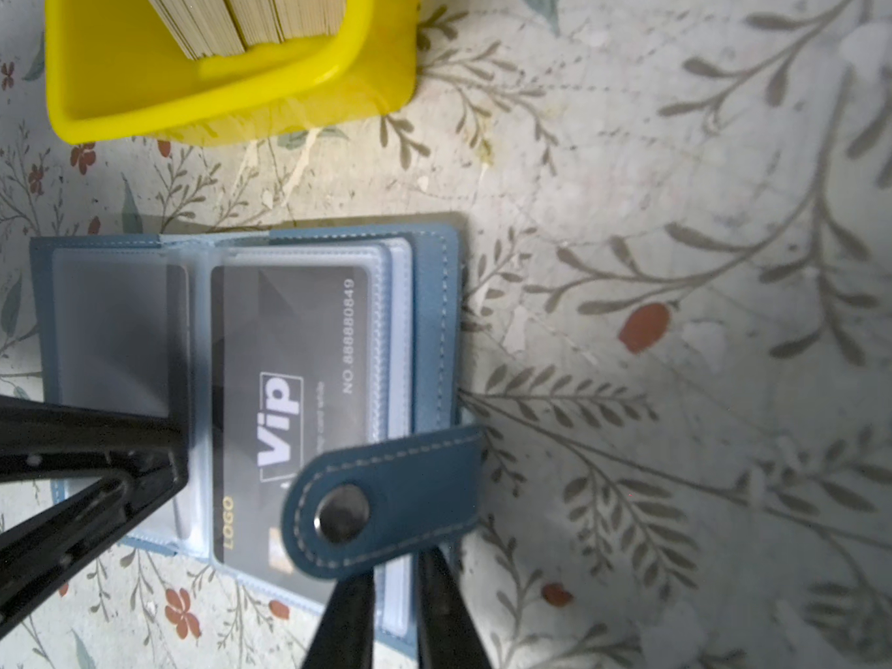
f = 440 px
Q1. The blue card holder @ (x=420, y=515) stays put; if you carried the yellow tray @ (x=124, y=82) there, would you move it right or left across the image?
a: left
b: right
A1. b

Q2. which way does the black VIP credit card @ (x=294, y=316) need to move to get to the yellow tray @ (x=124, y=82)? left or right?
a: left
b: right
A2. a

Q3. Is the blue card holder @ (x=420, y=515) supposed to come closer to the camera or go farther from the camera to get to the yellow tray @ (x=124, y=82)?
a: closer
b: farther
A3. b

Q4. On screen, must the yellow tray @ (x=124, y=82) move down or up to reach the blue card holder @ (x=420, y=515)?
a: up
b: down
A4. b

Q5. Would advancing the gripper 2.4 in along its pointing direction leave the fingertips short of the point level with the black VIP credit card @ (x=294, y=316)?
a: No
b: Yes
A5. a

